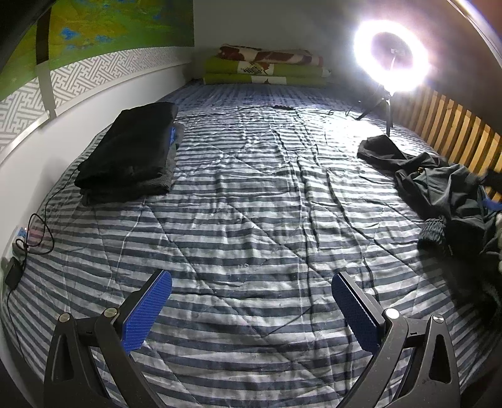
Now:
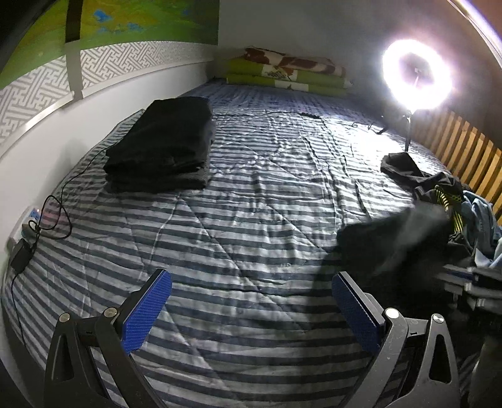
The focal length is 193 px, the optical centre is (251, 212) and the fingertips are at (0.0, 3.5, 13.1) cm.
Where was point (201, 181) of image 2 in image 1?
[164, 186]
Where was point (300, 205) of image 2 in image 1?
[263, 200]
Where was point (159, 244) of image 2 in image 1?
[125, 252]
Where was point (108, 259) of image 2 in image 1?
[83, 269]
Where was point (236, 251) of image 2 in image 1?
[193, 254]
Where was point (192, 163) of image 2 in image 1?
[152, 170]
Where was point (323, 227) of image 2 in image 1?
[286, 223]
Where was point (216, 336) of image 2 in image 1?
[173, 339]
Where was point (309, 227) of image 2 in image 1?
[271, 224]
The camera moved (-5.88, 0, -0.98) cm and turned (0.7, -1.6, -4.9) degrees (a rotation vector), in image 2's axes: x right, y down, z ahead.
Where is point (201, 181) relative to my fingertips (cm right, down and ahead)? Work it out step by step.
Match in image 1: (164, 186)
Lens distortion: too large to triangulate
Depth ~ 36.4 cm
Right of the camera ~ -9.7 cm
Down from the camera ~ -6.1 cm
From the fingertips = (right, down, depth) - fingertips = (-9.7, -6.1, 36.4) - (0.0, 3.5, 13.1) = (-9.7, -9.6, 23.3) cm
Would closing now pinch that exact spot? no
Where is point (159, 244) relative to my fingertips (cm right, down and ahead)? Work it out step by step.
Match in image 1: (125, 252)
Lens distortion: too large to triangulate
Depth ~ 27.6 cm
Right of the camera ~ -14.5 cm
Down from the camera ~ 5.1 cm
From the fingertips = (right, down, depth) - fingertips = (-14.5, 5.1, 27.6) - (0.0, 3.5, 13.1) = (-14.5, 1.6, 14.5) cm
Would closing now pinch that exact spot? no
